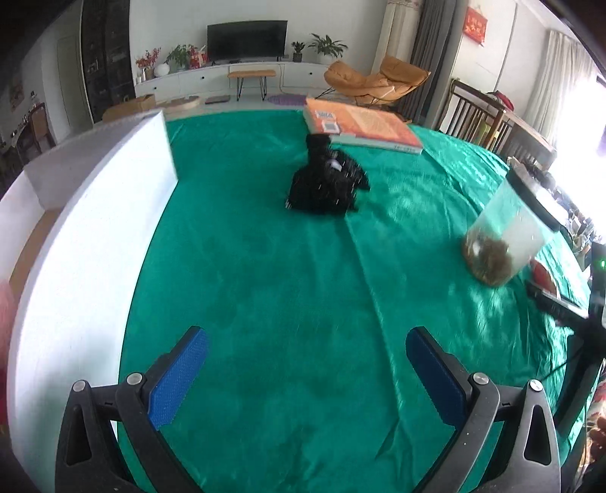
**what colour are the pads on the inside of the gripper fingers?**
dark blue

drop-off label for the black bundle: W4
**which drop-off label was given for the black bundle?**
the black bundle's drop-off label is W4.

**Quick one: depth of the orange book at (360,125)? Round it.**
35 cm

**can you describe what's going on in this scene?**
a gripper with two open fingers is over a table covered in shiny green material, with a thick book, a crumpled black bundle and a see-through container on it. a white open box sits on the left. behind the table there's a living room with a tv, some plants and a brown lounge chair.

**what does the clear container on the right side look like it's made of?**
it looks like it's made of clear plastic or glass.

